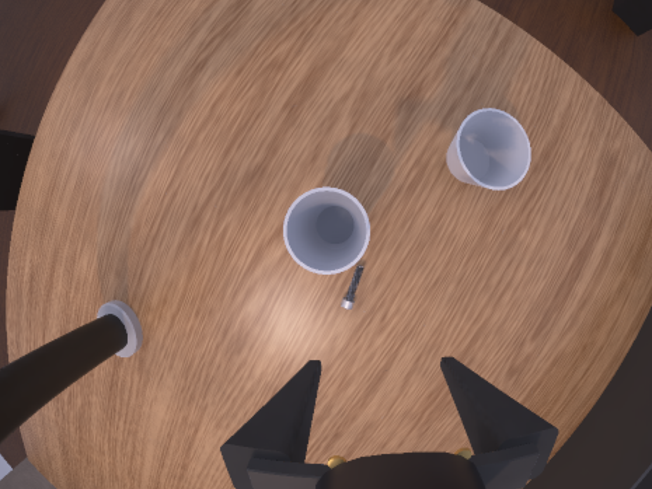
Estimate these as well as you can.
**Say how far the cup @ (326, 229) is from the spot at (442, 290). (Unit: cm)**
Roughly 16.2 cm in a straight line.

**How far apart, point to point, are the bolt @ (352, 289) and the spot at (422, 220) (cm)?**
Around 11.7 cm.

**Give me the direct distance from the spot at (177, 185) to the spot at (567, 84). (Unit: cm)**
The distance is about 57.2 cm.

